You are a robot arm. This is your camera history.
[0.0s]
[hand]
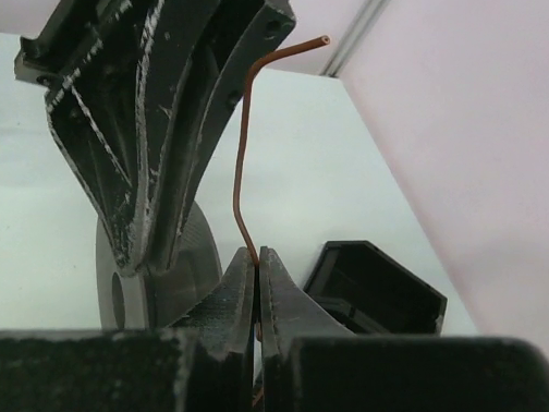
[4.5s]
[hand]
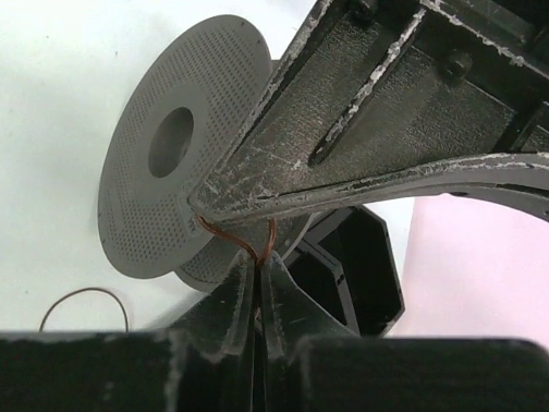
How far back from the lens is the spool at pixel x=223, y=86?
~280 mm.
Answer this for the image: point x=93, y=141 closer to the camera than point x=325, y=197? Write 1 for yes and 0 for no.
0
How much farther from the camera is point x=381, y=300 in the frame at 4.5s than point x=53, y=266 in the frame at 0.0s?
137 mm.
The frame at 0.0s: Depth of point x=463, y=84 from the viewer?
~727 mm.
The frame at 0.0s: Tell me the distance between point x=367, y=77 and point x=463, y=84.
~240 mm.
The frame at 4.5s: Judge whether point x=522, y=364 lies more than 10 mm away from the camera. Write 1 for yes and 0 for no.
1
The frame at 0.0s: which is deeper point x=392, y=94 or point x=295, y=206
Point x=392, y=94.
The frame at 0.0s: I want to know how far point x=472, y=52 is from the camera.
~712 mm.
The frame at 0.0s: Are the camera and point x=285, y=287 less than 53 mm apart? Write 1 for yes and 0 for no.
0
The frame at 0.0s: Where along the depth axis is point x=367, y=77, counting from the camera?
~923 mm.
